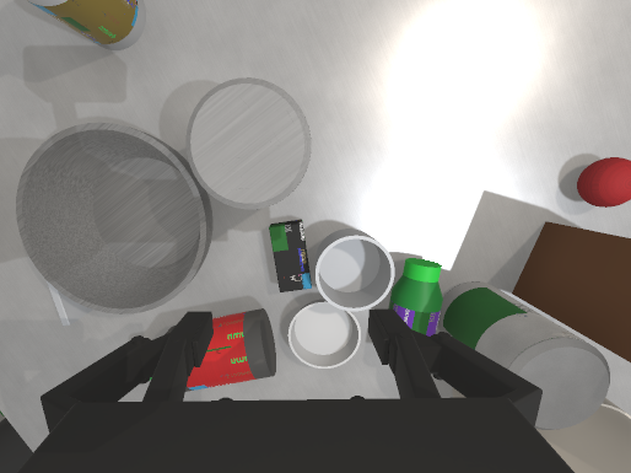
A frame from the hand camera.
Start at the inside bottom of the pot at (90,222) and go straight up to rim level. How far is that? roughly 0.063 meters
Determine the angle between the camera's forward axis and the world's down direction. roughly 11 deg
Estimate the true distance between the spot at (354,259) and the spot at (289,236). roughly 0.066 meters
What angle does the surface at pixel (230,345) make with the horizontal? roughly 30 deg
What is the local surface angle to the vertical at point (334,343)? roughly 89 deg
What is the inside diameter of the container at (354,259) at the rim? roughly 0.059 meters
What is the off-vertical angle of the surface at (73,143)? roughly 4 deg
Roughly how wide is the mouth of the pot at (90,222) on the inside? roughly 0.134 meters
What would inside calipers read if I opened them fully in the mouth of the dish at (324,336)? roughly 0.063 meters
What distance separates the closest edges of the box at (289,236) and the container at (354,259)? roughly 0.005 meters
